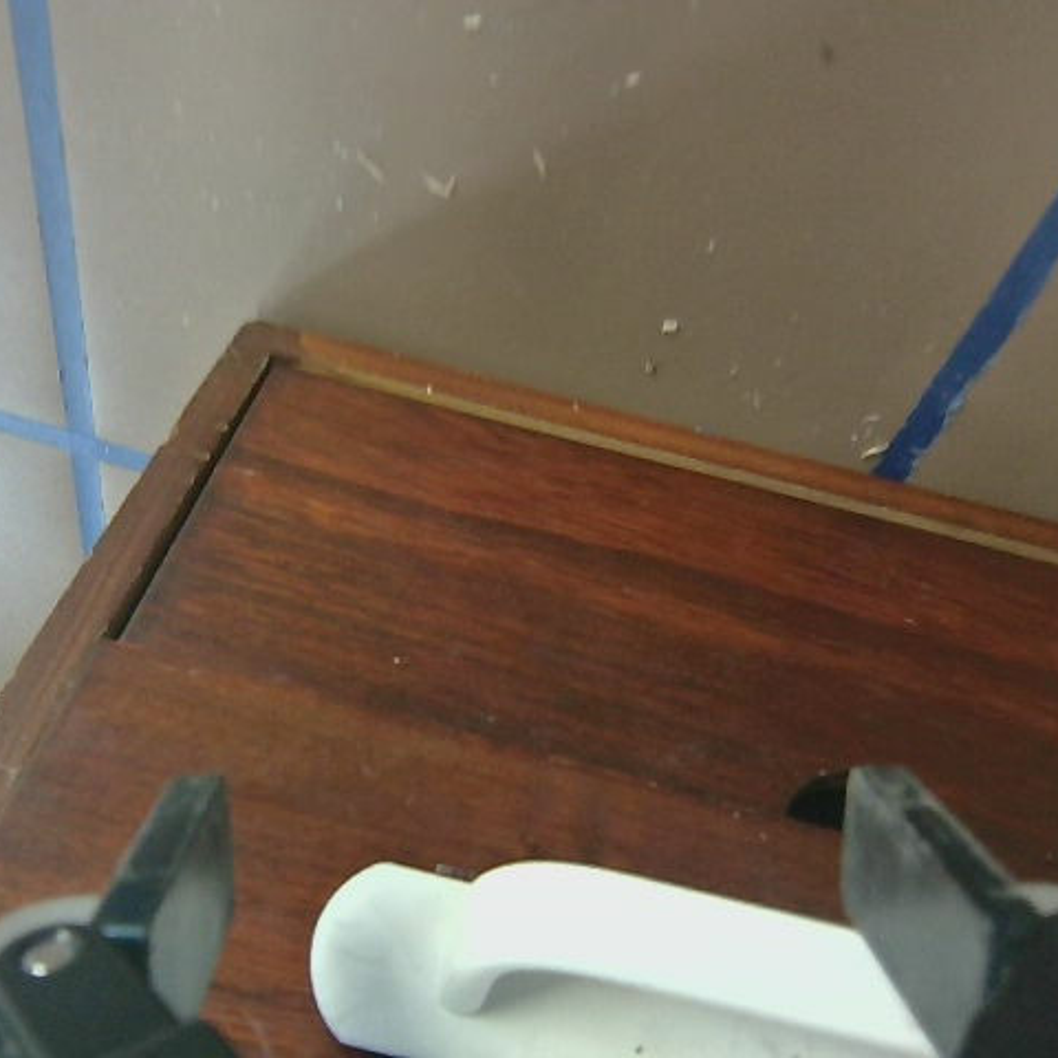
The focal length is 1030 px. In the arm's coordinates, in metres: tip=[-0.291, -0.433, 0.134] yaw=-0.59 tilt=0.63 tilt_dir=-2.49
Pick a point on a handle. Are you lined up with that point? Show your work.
Handle: at (622, 970)
Where the gripper would land if it went straight down: (645, 281)
Error right in the picture ≈ 0.018 m (measured parallel to the ground, though from here the point appears left of the landing spot)
Error up in the picture ≈ -0.032 m
Picture right, in the arm's axes = (cos(yaw), sin(yaw)) = (cos(-0.59), sin(-0.59)) = (0.831, -0.556)
Picture up, in the arm's axes = (-sin(yaw), cos(yaw)) = (0.556, 0.831)
Move = error right * picture right + error up * picture up = 0.018 * (0.831, -0.556) + (-0.032) * (0.556, 0.831) = (-0.003, -0.037) m
Target = tip + move = (-0.291, -0.433) + (-0.003, -0.037) = (-0.294, -0.470) m
Distance to move = sqrt((-0.003)^2 + (-0.037)^2) = 0.037 m
Lined up (within 0.02 m)? 0.037 >= 0.02, so no
